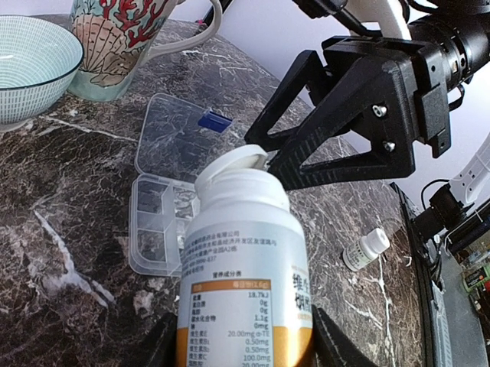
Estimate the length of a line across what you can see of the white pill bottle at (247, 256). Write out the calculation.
Actual size ≈ 4.4 cm
Endpoints: (183, 256), (306, 256)
Apparent size = 306 - 183 = 123 px
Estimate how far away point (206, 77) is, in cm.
37.8
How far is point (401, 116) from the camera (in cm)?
10.3
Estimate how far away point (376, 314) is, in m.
0.240
